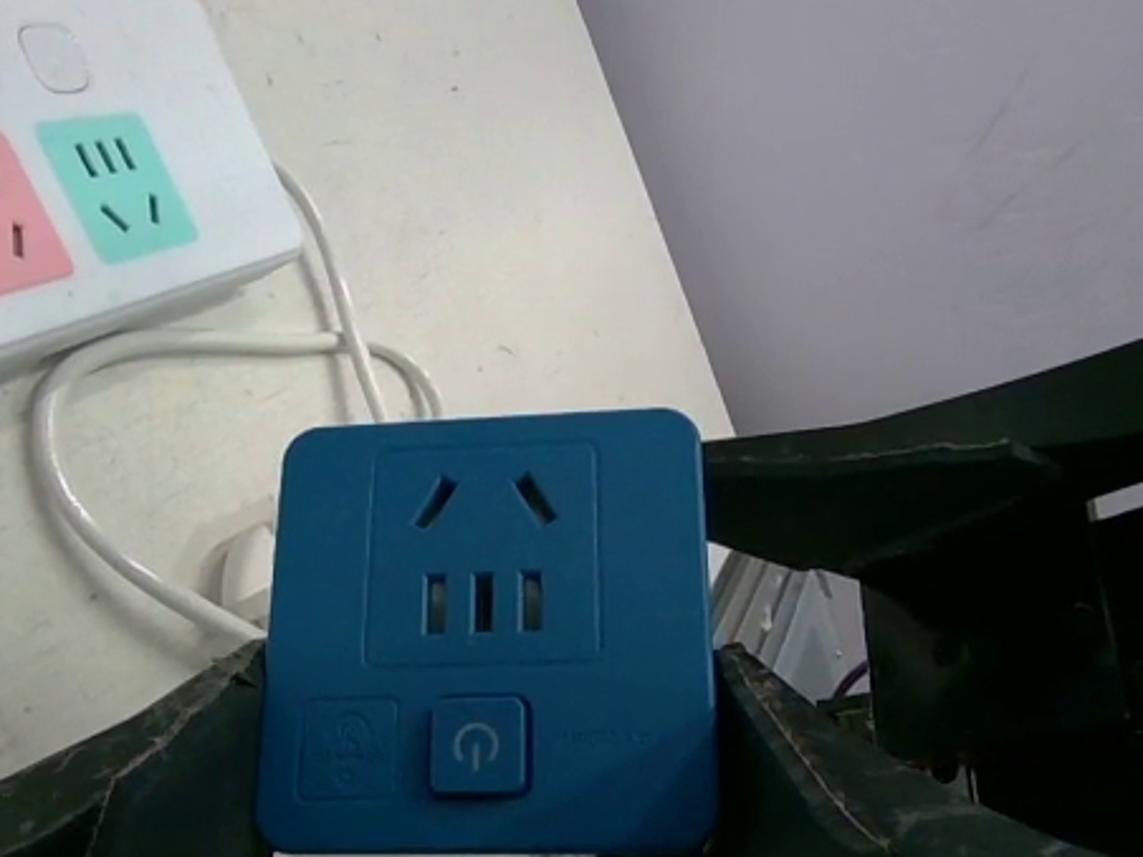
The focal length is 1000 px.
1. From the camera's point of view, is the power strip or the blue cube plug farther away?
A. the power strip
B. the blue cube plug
A
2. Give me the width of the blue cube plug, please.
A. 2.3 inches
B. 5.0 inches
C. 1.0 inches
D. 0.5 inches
A
